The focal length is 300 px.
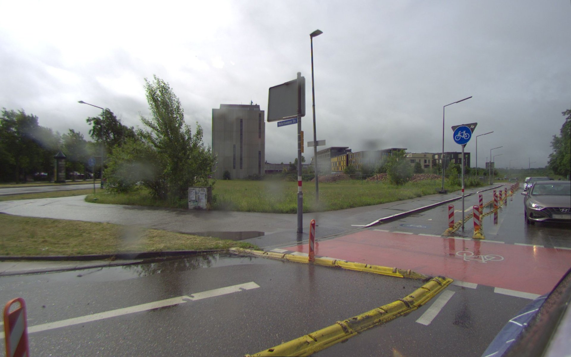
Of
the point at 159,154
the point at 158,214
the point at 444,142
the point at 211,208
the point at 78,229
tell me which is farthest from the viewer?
the point at 444,142

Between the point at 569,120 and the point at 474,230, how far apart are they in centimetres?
6267

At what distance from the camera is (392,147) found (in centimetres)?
4149

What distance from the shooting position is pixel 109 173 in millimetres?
16865

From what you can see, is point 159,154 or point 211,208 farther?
point 159,154

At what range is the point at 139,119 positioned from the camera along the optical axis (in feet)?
48.0

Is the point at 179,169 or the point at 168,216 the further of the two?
the point at 179,169

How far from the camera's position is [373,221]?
10.3 meters

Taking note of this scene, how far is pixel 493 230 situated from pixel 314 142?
7.98 m

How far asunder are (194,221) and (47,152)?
216 feet

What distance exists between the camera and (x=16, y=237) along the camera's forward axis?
713 centimetres

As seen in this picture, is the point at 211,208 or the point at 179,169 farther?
the point at 179,169

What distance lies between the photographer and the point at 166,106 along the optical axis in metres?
14.5

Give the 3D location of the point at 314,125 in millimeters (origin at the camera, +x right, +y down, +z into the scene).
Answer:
(1594, -2306, 14197)

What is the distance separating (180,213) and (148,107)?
225 inches

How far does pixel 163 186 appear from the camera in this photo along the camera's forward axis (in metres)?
17.7

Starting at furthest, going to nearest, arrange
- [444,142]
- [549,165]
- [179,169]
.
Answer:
[549,165], [444,142], [179,169]

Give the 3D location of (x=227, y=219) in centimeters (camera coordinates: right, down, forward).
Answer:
(-193, 153, 1062)

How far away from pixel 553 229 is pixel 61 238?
1374 cm

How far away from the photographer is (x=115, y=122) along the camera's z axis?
1544 inches

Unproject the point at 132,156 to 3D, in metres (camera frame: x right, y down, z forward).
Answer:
(-8.03, -0.96, 15.89)

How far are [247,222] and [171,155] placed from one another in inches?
274

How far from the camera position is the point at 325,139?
1405 centimetres
